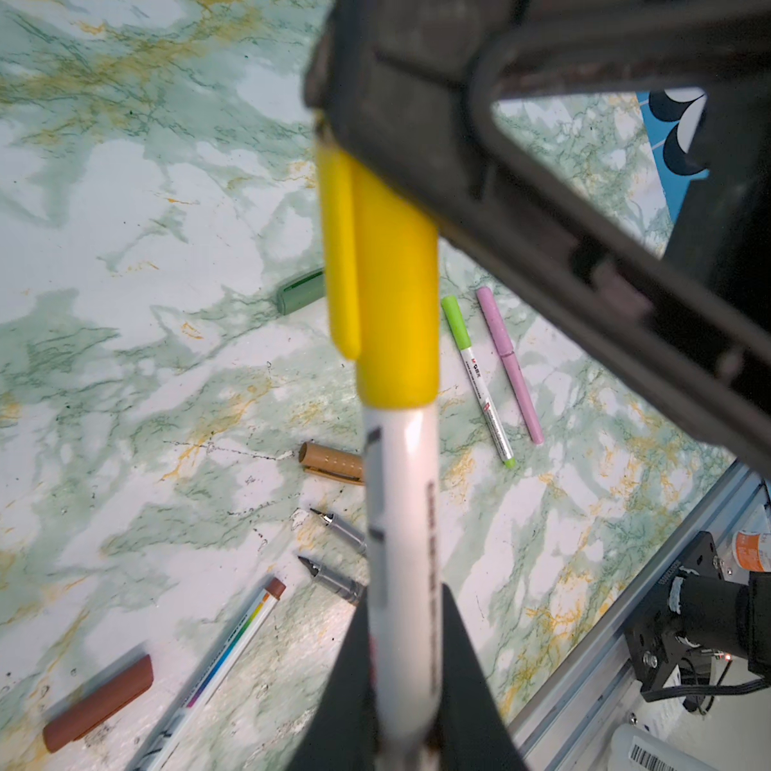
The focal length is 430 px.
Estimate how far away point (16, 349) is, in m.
0.200
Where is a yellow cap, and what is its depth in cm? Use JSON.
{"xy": [379, 234], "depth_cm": 4.8}
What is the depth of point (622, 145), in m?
0.569
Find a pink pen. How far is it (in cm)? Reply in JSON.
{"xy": [499, 333], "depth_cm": 37.0}
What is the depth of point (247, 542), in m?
0.241
